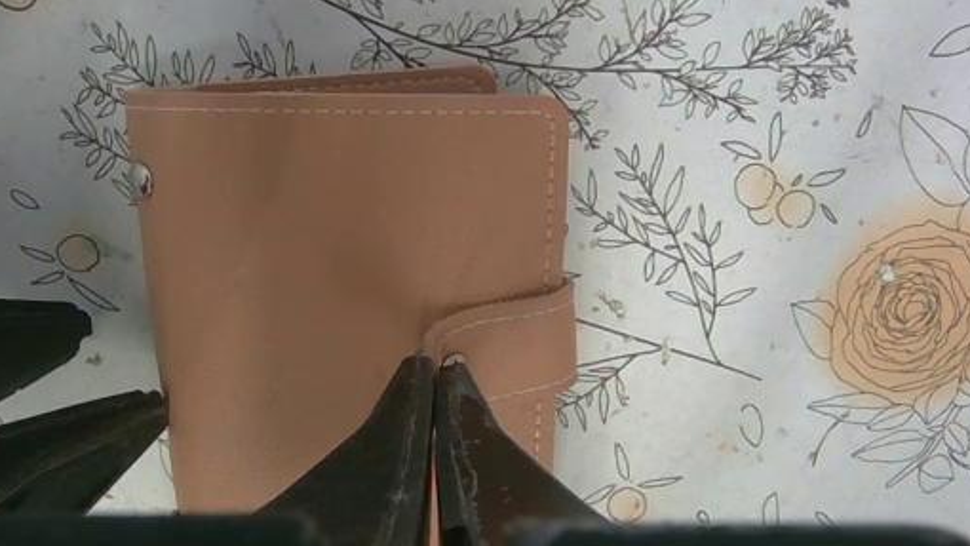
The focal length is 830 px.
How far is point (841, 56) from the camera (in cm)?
16.5
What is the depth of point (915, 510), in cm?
19.4
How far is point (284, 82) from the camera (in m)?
0.157
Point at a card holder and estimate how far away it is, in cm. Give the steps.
Pixel: (356, 195)
Opposite edges: (151, 304), (561, 268)
Size in pixels = sqrt((561 - 151)^2 + (304 - 268)^2) = 412 px
Physical size ≈ 7.9 cm
Depth = focal length * physical size / size in pixels = 830 * 7.9 / 412 = 15.9 cm
